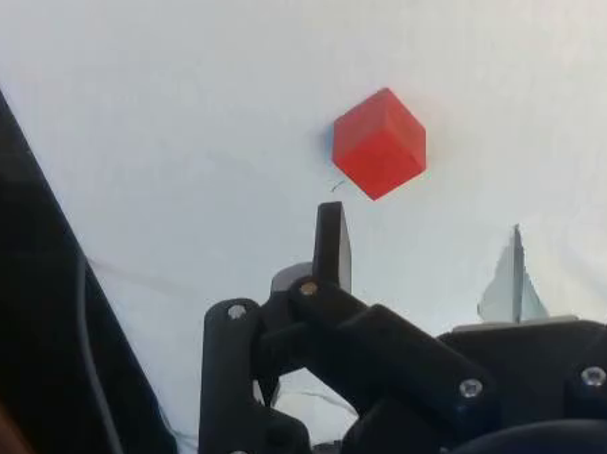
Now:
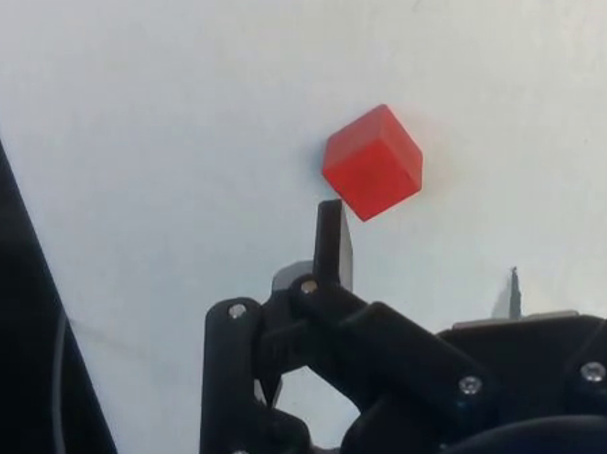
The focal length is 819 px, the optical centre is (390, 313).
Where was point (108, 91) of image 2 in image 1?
[125, 89]
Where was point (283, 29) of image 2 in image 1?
[286, 25]
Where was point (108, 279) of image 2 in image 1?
[137, 255]
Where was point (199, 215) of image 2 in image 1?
[218, 195]
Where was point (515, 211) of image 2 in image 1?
[515, 177]
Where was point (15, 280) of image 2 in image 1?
[31, 219]
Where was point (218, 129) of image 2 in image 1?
[230, 118]
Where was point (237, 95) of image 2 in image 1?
[246, 87]
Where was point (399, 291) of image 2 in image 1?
[409, 252]
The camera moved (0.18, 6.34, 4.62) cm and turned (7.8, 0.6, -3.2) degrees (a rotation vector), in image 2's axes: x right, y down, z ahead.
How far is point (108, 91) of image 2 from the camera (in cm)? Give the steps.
Match in image 1: (125, 89)
Lens distortion: small
With the camera's turn undone = (125, 89) rotated by (-7.8, -0.6, 3.2) degrees = (133, 190)
Disparity in y = 190 - 91 = 99 px
Pixels from centre = 190 - 313 = -123 px
Depth = (focal length · move down - pixels from centre · move ahead) / disparity = (819 · 6.34 - (-123) · 4.62) / 99 = (5192.46 - (-568.26)) / 99 = 5760.72 / 99 = 58.2 cm
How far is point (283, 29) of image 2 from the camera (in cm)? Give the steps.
Match in image 1: (286, 25)
Lens distortion: small
With the camera's turn undone = (286, 25) rotated by (-7.8, -0.6, 3.2) degrees = (294, 140)
Disparity in y = 140 - 29 = 111 px
Pixels from centre = 140 - 313 = -173 px
Depth = (focal length · move down - pixels from centre · move ahead) / disparity = (819 · 6.34 - (-173) · 4.62) / 111 = (5192.46 - (-799.26)) / 111 = 5991.72 / 111 = 54.0 cm
